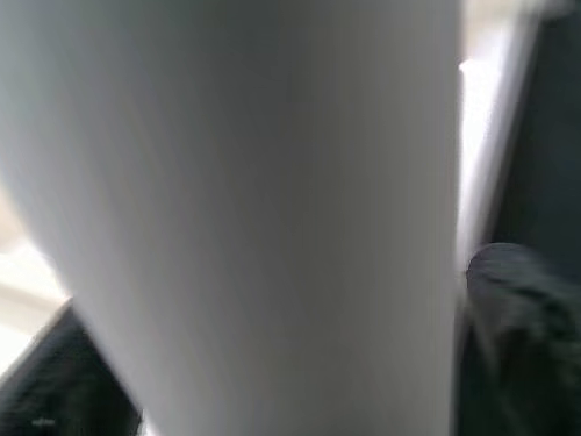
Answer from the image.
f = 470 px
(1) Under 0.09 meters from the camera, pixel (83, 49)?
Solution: yep
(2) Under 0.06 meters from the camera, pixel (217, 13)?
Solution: yep
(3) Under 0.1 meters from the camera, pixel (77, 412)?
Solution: yep
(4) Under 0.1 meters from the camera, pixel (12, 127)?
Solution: yep
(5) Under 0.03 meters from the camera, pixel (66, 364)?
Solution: nope
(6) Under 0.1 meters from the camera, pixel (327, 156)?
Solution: yep
